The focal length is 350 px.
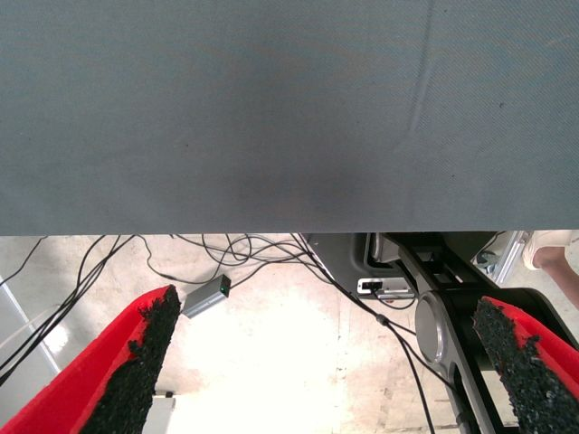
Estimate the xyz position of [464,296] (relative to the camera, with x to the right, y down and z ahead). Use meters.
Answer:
(0.259, 0.116, 0.536)

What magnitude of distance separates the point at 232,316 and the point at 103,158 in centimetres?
145.4

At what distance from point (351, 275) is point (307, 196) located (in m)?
0.817

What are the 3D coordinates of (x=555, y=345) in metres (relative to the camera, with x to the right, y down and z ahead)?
(0.056, 0.027, 0.075)

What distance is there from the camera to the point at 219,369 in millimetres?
1785

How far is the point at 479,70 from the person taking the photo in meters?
0.180

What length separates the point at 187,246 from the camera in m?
1.341

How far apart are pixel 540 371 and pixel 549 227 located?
8.08 inches

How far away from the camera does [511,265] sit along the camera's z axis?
1262mm

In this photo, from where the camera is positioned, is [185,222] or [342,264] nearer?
[185,222]

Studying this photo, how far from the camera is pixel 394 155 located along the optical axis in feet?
0.675

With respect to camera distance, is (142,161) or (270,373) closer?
(142,161)

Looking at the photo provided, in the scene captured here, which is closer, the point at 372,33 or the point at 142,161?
the point at 372,33

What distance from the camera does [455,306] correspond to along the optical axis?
20.33 inches

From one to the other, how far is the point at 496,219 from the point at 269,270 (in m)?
1.229

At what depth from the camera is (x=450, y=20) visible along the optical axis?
0.548 ft

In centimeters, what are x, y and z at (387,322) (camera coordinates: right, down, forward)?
(18.7, 20.7, 71.3)

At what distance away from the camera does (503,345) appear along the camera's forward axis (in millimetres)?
87

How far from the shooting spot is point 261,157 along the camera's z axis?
0.204 metres

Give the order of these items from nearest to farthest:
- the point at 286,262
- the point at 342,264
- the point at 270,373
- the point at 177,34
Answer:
1. the point at 177,34
2. the point at 342,264
3. the point at 286,262
4. the point at 270,373

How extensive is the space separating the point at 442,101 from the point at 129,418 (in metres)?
0.194

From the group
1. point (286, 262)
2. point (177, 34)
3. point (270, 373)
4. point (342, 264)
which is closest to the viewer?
point (177, 34)

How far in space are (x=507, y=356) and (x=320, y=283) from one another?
1399 millimetres
